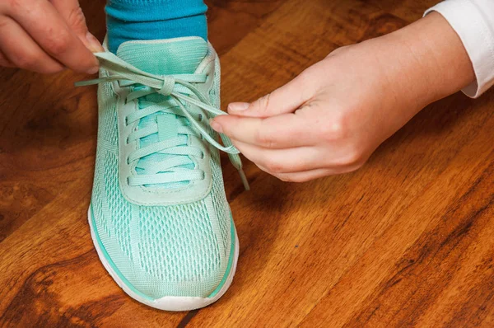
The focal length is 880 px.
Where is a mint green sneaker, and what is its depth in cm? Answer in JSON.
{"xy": [163, 175], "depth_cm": 60.9}
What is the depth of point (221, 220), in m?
0.611
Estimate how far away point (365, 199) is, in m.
0.653
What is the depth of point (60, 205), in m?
0.645
